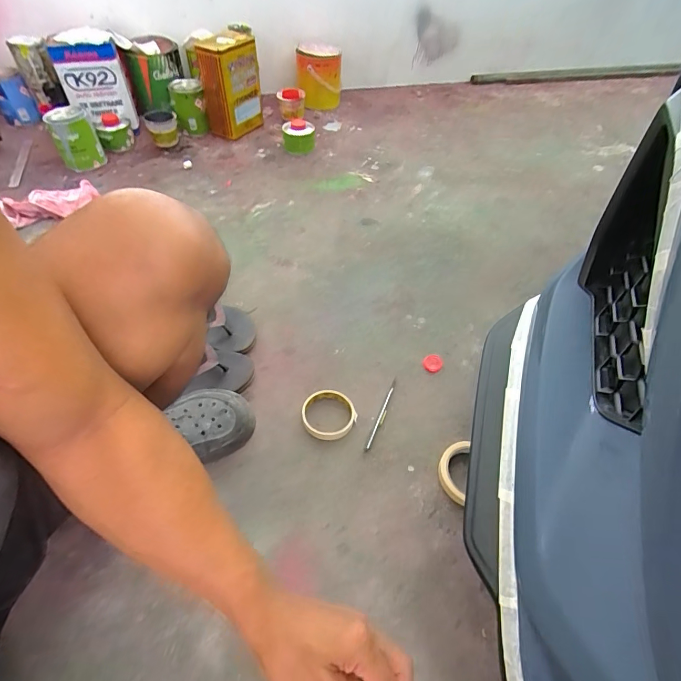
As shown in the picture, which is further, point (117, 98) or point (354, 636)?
point (117, 98)

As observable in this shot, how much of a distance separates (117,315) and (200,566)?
20.6cm

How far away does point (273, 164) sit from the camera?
117.4 centimetres

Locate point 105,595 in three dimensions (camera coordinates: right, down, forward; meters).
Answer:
(-0.296, 0.321, 0.517)

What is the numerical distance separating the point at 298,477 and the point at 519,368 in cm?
35.0

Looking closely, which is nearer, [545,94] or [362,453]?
[362,453]

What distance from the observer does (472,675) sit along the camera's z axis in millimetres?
473

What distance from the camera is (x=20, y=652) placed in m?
0.477

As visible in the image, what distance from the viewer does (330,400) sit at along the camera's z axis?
690 mm

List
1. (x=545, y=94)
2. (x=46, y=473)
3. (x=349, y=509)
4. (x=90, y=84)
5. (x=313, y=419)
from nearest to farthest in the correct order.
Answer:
(x=46, y=473) < (x=349, y=509) < (x=313, y=419) < (x=90, y=84) < (x=545, y=94)

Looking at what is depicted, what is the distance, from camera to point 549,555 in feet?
1.069

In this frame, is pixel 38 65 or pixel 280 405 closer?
pixel 280 405

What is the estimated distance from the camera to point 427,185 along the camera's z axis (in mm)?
1139

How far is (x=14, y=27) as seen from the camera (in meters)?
1.192

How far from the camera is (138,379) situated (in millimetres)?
351

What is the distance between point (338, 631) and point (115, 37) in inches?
63.22

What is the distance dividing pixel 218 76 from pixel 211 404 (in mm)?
1016

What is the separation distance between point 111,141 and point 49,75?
30.8 cm

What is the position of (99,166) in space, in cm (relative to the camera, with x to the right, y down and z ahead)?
(-68.4, -49.4, 116.5)

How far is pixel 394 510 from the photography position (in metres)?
0.588

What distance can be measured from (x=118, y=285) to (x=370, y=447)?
17.58 inches

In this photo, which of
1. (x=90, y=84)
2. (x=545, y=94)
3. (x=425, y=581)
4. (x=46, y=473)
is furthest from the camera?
(x=545, y=94)

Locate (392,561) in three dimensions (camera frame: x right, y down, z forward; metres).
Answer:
(0.069, 0.295, 0.547)
